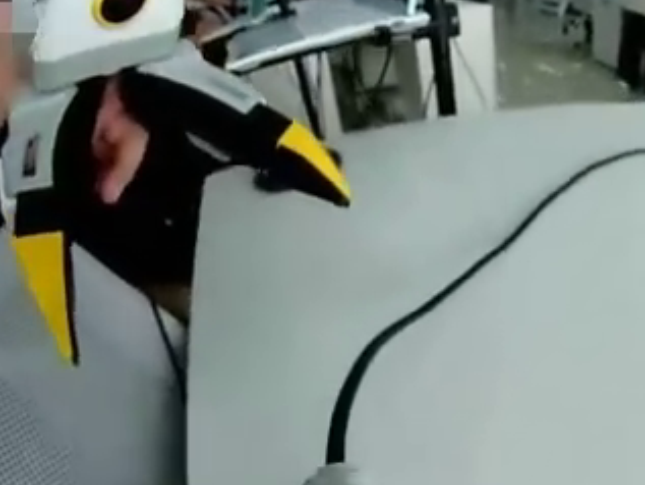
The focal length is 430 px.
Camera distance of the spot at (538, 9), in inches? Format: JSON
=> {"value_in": 153}
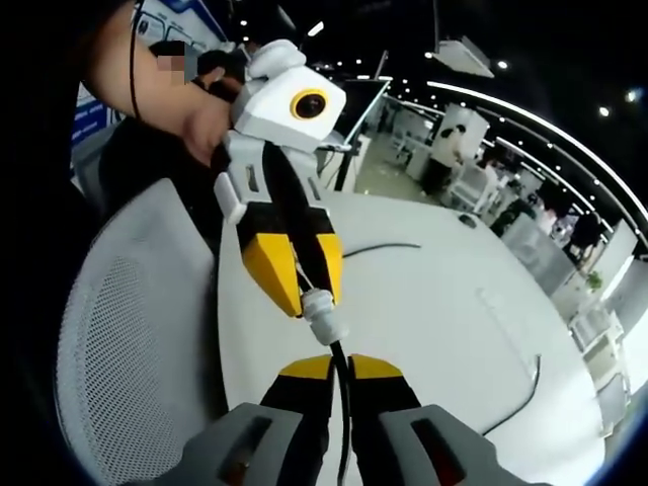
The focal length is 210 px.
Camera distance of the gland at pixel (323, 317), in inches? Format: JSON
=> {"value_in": 4}
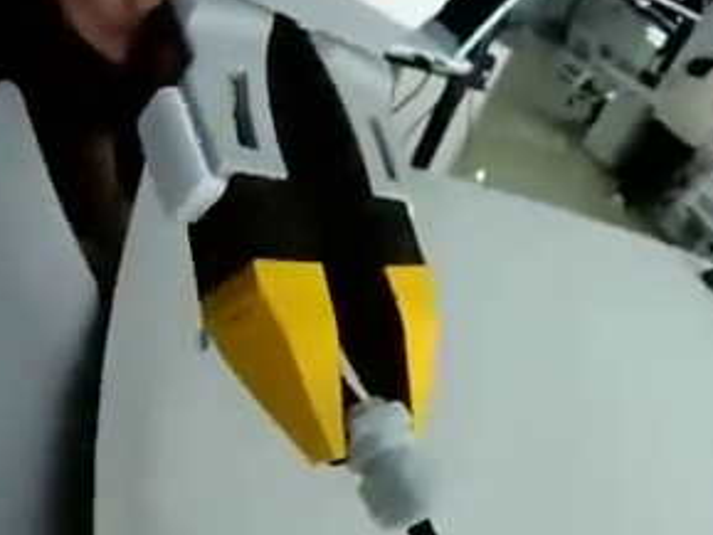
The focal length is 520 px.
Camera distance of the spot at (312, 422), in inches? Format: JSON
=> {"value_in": 4}
